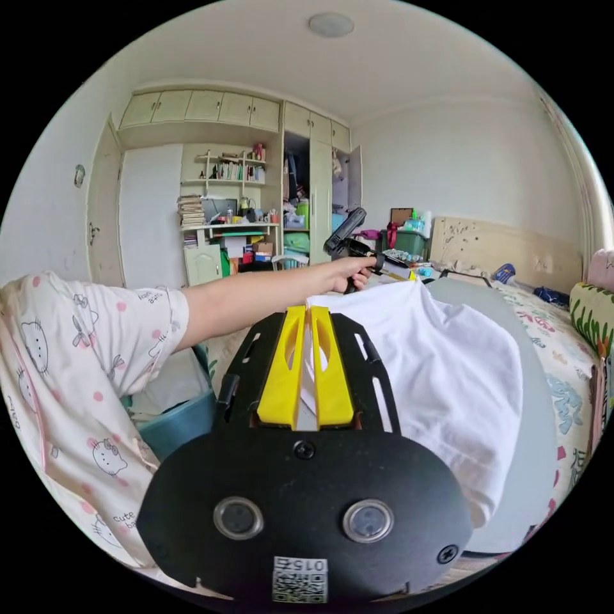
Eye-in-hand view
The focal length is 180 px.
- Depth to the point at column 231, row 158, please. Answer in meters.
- 2.03 m
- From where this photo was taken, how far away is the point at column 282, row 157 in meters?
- 2.07 m
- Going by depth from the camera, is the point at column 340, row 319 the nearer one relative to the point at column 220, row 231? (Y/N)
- Y
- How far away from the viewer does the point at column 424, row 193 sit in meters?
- 1.95 m
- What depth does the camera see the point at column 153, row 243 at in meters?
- 1.87 m
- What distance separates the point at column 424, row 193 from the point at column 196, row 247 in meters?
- 3.18 m
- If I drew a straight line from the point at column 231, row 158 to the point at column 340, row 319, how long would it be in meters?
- 3.21 m
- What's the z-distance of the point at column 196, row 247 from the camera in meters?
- 1.91 m
